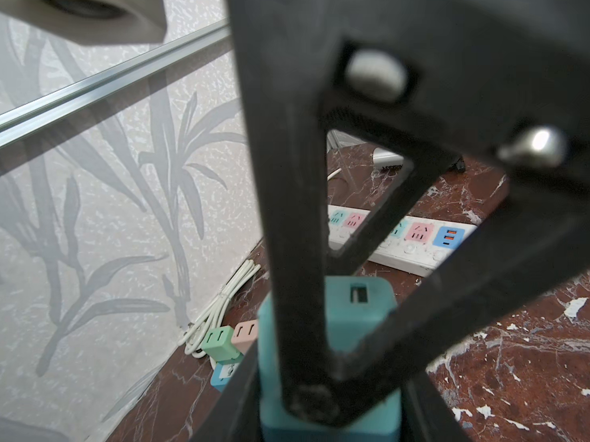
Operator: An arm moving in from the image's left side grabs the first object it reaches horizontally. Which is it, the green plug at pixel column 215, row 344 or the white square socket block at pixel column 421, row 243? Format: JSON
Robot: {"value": "the green plug"}
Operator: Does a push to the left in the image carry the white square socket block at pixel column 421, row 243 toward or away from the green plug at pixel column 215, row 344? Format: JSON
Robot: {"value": "toward"}
